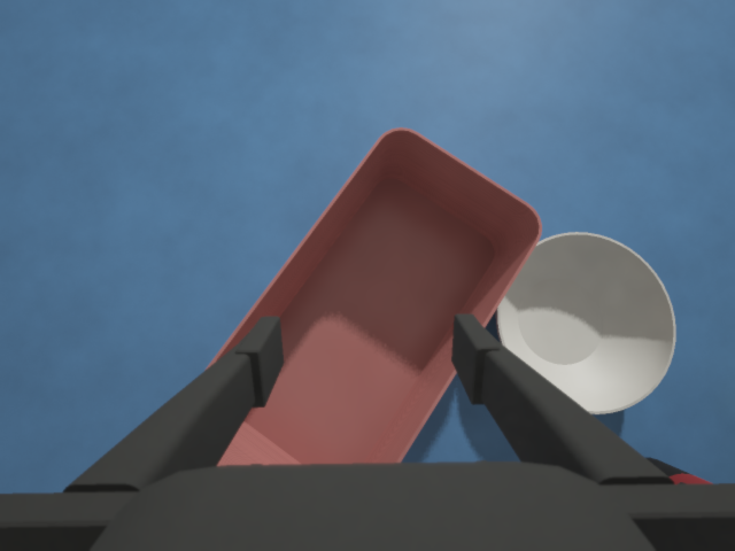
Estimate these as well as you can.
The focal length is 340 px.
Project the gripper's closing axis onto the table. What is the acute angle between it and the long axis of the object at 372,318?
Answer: 55 degrees
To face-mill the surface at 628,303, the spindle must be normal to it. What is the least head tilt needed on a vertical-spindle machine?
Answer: 42 degrees
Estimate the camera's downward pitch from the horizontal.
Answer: 81 degrees
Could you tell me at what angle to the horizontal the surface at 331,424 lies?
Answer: 0 degrees
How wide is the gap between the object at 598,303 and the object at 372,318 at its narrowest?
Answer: 0.4 cm
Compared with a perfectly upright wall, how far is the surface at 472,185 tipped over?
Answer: 0 degrees
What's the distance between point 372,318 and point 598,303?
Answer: 19.4 cm
